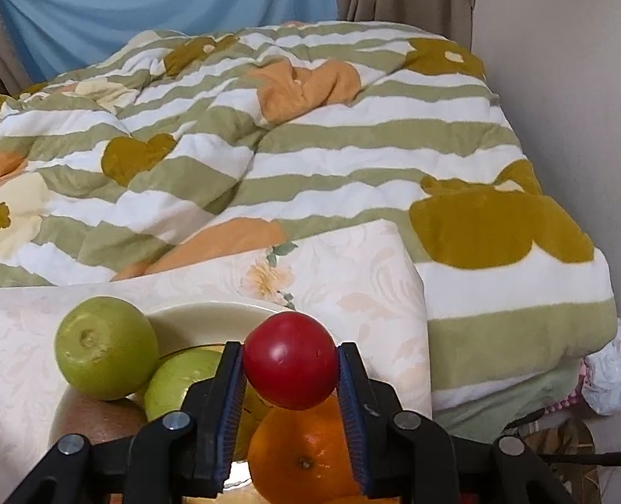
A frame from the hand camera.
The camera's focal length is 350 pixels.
What depth would a depth sensor at the camera report for the green apple @ (105, 348), in cm?
approx. 13.0cm
How far is the quilt @ (287, 172) from where the picture was taken, in cm?
approx. 55.6cm
Which one is deeper in the image, the bowl @ (195, 318) or the surface at (202, 90)?
the surface at (202, 90)
Find the depth of the surface at (91, 329). I need it in cm.
approx. 13.3cm
Distance of the surface at (160, 405) from the lens, in cm?
approx. 13.7cm
For the surface at (10, 394) and the surface at (365, 120), whose distance to the camera is larger?
the surface at (365, 120)
Roughly how far is the bowl @ (195, 318) from the quilt @ (287, 172) in the actual scene, in cm?
approx. 40.7cm
